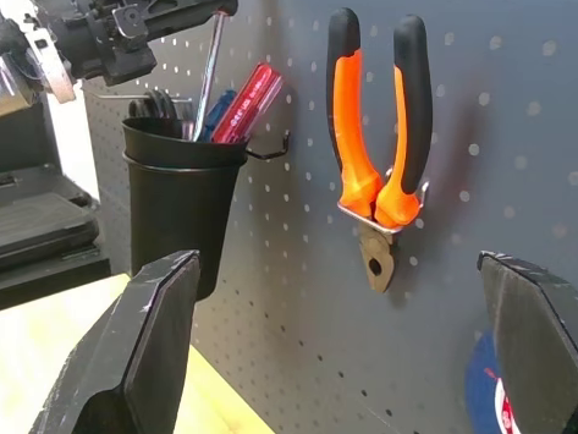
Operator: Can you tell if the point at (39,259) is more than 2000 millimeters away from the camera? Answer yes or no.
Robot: No
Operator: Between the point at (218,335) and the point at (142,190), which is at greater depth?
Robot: The point at (218,335)
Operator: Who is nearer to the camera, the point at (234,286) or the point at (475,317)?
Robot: The point at (475,317)
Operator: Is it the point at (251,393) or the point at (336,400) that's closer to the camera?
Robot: The point at (336,400)
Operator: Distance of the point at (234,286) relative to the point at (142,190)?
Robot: 186 millimeters
